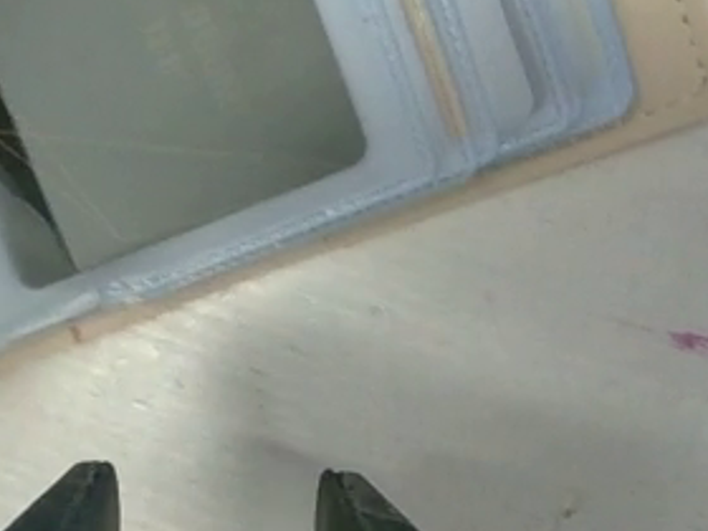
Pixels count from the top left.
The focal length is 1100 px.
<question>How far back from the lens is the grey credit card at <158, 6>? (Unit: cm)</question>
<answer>The grey credit card at <158, 6> sits 15.8 cm from the camera.</answer>
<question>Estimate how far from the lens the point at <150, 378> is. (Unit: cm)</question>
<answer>From where the picture was taken, the point at <150, 378> is about 17.7 cm away.</answer>
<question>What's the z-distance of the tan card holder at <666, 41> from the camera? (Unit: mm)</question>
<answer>Seen from the camera, the tan card holder at <666, 41> lies at a depth of 156 mm.</answer>
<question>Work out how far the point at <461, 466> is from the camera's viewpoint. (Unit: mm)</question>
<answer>In camera coordinates, the point at <461, 466> has a depth of 171 mm.</answer>
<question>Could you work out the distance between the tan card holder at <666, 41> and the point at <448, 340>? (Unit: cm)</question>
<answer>The segment joining the tan card holder at <666, 41> and the point at <448, 340> has a length of 5.1 cm.</answer>
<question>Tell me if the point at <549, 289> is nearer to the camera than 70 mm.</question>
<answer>No</answer>
